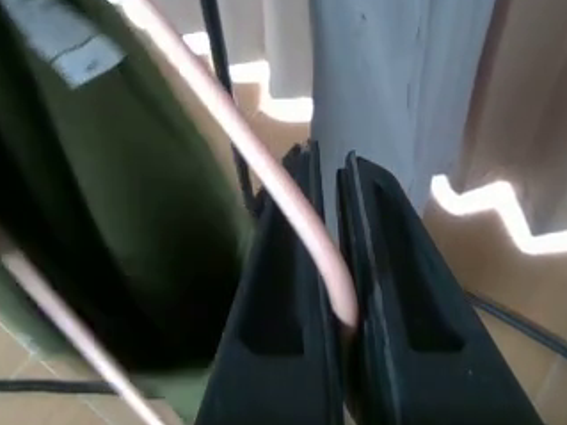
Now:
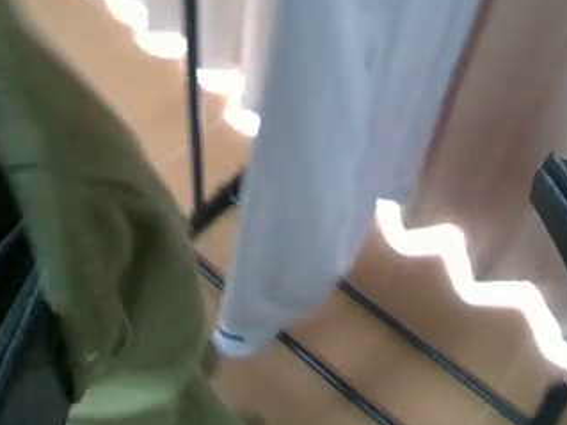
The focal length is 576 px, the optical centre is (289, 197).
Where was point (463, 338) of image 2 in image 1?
[526, 291]
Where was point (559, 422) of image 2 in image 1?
out of view
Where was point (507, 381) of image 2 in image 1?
out of view
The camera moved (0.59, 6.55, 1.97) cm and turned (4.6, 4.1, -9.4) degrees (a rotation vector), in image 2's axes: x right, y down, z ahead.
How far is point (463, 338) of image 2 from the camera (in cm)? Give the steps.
Match in image 1: (526, 291)
Lens distortion: small
With the camera's turn undone = (526, 291) rotated by (-4.6, -4.1, 9.4) degrees = (461, 370)
Disparity in y = 370 - 338 = 32 px
Pixels from centre = 370 - 197 = 173 px
Depth = (focal length * move down - pixels from centre * move ahead) / disparity = (576 * 6.55 - 173 * 1.97) / 32 = (3772.8 - 340.81) / 32 = 3431.99 / 32 = 107.2 cm
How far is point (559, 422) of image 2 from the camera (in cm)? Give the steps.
Match in image 1: out of view, so can't triangulate
Depth ~ 98.1 cm
